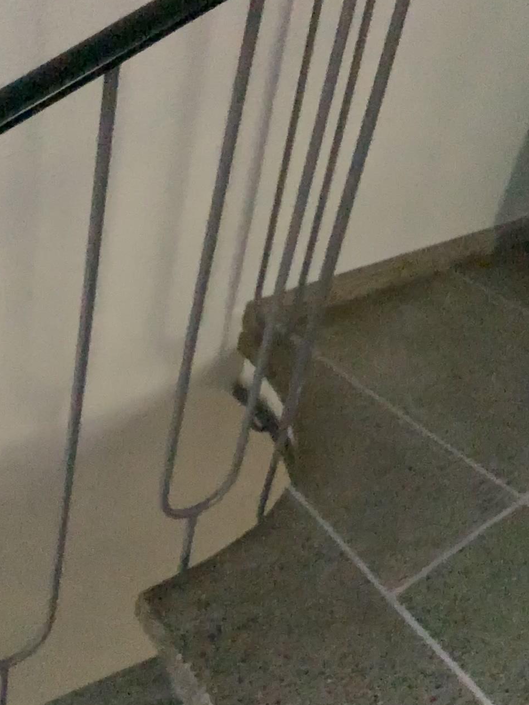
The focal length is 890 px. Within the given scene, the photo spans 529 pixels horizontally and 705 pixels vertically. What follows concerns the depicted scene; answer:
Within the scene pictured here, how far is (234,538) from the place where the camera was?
152cm

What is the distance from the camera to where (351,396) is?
1837 mm

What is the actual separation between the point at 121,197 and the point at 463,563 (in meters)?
0.88

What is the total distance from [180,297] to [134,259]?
149 mm

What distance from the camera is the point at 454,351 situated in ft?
6.92

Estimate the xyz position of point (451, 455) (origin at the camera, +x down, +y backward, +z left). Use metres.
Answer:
(0.20, -1.76, -0.37)

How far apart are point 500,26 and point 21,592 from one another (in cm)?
170

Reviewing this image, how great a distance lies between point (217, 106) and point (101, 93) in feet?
2.30

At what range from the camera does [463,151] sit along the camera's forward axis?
228 centimetres

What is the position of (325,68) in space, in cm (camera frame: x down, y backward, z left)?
(-34, -109, -7)

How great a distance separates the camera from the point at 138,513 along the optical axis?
6.79 feet

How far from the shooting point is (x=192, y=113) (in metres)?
1.57

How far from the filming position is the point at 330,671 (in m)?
1.26

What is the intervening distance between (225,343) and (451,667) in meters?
0.92

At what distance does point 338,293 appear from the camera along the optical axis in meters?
2.19

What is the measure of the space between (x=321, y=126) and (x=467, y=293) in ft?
3.74

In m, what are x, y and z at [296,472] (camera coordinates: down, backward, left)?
(0.22, -1.62, -0.06)

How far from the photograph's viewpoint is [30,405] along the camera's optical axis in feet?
5.52
